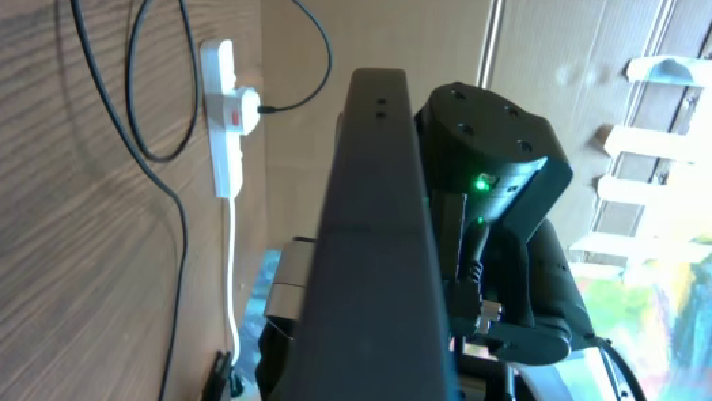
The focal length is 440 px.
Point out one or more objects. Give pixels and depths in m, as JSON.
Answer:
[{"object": "dark edge-on bar", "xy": [375, 257], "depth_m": 0.066}, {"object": "socket", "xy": [220, 120], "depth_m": 0.533}]

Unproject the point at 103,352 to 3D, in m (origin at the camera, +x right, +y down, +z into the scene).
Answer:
(-0.192, 0.116, 0.323)

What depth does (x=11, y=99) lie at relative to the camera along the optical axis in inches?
8.66

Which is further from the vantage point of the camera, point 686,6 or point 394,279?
point 686,6

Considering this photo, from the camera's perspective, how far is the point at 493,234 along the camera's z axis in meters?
0.220

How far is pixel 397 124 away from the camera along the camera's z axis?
9.9cm

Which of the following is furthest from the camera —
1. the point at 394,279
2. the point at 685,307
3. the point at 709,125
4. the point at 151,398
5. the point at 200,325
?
the point at 685,307

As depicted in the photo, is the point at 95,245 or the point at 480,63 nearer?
the point at 95,245

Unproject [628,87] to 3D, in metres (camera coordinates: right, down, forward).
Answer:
(0.536, -0.222, 0.893)

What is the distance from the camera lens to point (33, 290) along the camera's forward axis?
24.3 centimetres

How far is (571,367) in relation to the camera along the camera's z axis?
295 millimetres

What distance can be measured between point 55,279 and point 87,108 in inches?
4.49

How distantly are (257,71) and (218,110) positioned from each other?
1.076ft

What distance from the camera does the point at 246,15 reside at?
0.716 meters

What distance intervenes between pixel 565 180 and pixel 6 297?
0.287m

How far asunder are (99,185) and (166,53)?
16.6 cm

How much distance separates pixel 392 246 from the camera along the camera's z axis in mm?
68

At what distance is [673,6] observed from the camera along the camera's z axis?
836 mm
